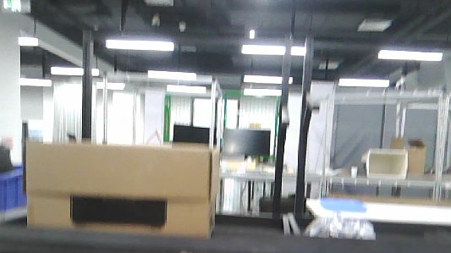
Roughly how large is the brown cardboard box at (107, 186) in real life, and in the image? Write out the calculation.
Physical size: about 48.6 cm
Endpoints: (27, 182), (217, 192)
Size in the image = sqrt((217 - 27)^2 + (192 - 182)^2) = 190 px
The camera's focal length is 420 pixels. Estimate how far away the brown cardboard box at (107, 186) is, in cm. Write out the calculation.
Distance = focal length * physical size / size in the image = 420 * 48.6 / 190 = 107.4 cm
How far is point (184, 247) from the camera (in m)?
1.049
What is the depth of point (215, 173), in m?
1.114
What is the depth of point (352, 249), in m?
1.007
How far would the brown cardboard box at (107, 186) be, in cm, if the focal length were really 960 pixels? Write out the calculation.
Distance = focal length * physical size / size in the image = 960 * 48.6 / 190 = 245.6 cm
